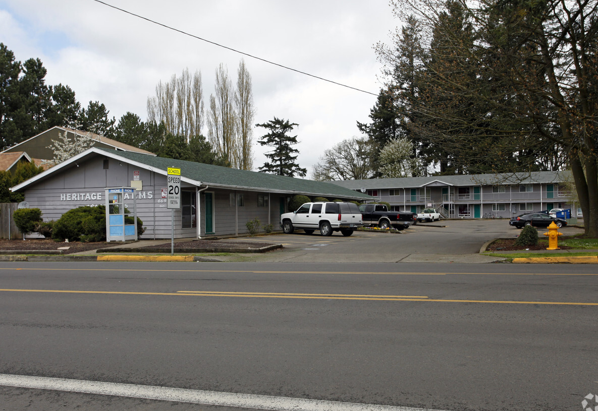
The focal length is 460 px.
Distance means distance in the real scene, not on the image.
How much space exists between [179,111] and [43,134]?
48.7ft

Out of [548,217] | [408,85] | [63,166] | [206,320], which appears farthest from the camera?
[548,217]

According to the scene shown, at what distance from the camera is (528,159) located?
19.9 metres

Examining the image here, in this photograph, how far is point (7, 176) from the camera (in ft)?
88.2

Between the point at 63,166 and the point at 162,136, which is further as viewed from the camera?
the point at 162,136

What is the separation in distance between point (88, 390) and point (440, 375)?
337cm

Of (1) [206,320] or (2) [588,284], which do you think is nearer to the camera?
(1) [206,320]

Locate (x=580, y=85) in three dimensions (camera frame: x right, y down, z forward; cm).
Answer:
(1055, -448, 1743)

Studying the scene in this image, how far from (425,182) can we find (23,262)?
188ft

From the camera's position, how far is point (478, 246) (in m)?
20.0

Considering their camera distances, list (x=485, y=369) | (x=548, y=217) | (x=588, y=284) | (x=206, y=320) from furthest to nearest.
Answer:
(x=548, y=217), (x=588, y=284), (x=206, y=320), (x=485, y=369)

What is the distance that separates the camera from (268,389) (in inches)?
169

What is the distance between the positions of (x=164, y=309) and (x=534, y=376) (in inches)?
217

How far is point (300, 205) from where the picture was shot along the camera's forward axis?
3206 cm

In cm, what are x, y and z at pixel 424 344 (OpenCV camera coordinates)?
(150, 166, 555)

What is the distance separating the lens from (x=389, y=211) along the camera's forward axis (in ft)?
128

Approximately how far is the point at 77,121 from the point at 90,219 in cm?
3295

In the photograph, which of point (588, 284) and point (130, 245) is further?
point (130, 245)

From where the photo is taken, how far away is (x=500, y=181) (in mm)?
21109

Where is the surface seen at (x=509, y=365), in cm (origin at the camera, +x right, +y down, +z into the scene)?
(217, 165, 479)

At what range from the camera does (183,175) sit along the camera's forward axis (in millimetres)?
22545

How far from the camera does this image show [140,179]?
76.6 feet

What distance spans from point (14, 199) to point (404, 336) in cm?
2742
